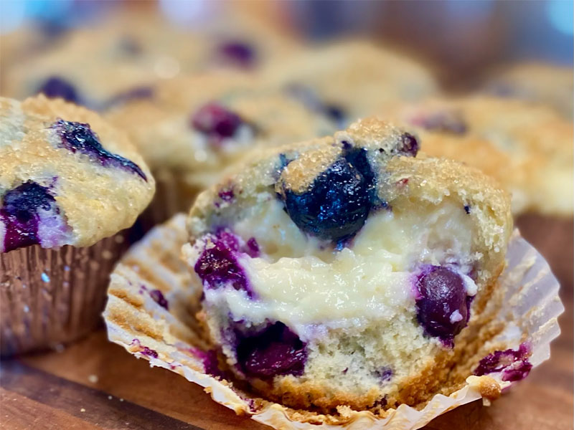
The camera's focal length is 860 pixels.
**Question:** how big is the muffin top at (351, 196) lengthwise
Measure in inches.
**Answer:** 2.5 in.

**Question:** To grasp the blueberry muffin at (346, 267), what opening width is needed (inches)?
**Answer:** 2.6 in.

**Question:** Which has the larger distance to the camera, the blurred muffin in background at (208, 130) or the white cream cheese layer?
**Answer:** The blurred muffin in background.

**Question:** Estimate the blueberry at (335, 199)'s real width, not how big it looks in the image. Measure in inches.
**Answer:** 0.7 in.

